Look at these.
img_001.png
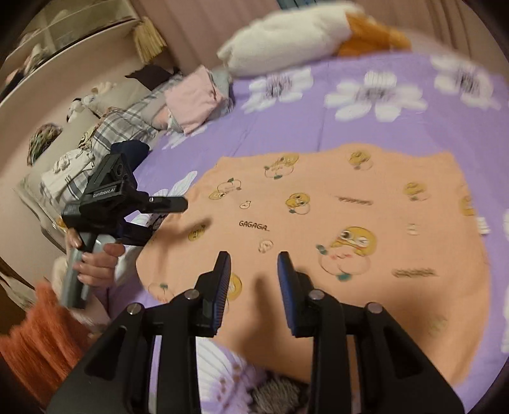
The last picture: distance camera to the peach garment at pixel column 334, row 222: 6.6 in
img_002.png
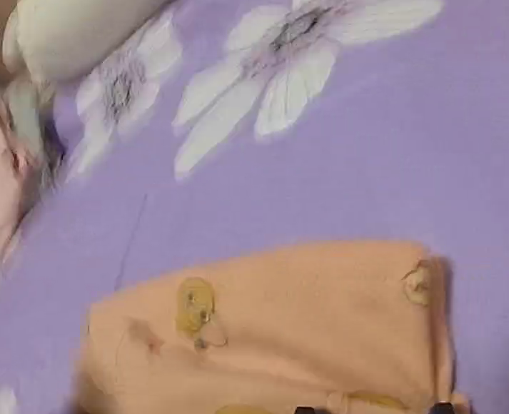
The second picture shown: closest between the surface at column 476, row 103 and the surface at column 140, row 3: the surface at column 476, row 103
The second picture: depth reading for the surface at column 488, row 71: 7.5 in
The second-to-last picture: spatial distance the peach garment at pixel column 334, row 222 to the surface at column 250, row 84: 23.1 in
